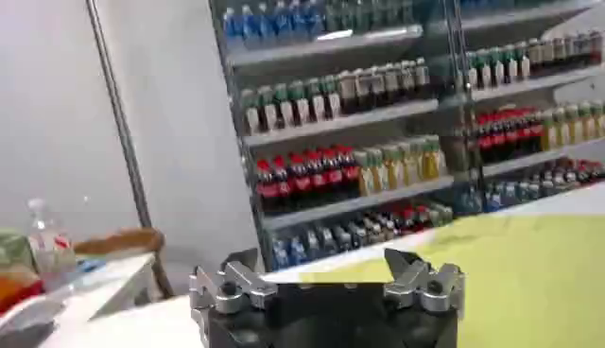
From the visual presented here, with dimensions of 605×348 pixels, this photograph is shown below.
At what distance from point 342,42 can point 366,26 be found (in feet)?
0.487

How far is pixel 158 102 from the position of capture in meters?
1.745

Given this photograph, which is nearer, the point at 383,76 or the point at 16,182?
the point at 383,76

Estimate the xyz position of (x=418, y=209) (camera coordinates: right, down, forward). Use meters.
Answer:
(0.533, 0.146, 1.446)

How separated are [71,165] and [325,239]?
4.776 feet

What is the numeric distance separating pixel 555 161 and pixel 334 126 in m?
1.417

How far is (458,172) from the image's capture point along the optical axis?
4.644 feet

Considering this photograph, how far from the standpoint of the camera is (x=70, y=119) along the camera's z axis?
168.6 cm

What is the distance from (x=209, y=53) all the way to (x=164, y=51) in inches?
9.72

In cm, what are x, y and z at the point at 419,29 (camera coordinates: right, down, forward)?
(52.9, -67.7, 141.7)

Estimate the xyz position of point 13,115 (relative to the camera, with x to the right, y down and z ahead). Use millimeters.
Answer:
(-1538, -329, 1645)

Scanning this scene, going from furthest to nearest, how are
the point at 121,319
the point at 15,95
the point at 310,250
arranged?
the point at 15,95 > the point at 310,250 > the point at 121,319

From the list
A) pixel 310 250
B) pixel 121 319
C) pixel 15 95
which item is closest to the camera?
pixel 121 319

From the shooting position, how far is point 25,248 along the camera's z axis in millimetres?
717

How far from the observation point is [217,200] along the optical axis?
1.824m

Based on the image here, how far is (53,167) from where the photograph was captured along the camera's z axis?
1691 millimetres

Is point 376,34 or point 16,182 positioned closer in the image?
point 376,34

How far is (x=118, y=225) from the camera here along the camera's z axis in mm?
1761

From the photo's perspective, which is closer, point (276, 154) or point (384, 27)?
point (384, 27)

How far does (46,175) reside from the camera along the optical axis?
1.690 m

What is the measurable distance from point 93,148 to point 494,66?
6.994ft

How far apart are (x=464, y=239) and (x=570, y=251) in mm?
153

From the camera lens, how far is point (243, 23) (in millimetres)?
1286
